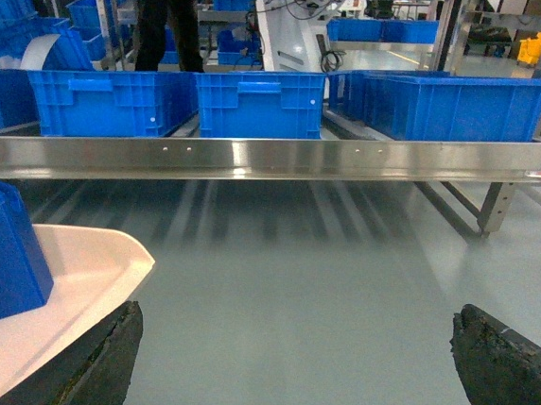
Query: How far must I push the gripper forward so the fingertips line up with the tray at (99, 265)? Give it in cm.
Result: roughly 17.0 centimetres
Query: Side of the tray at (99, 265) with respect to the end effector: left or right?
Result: left
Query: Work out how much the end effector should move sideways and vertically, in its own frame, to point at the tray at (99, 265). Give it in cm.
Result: left by 14.1 centimetres, then down by 10.6 centimetres
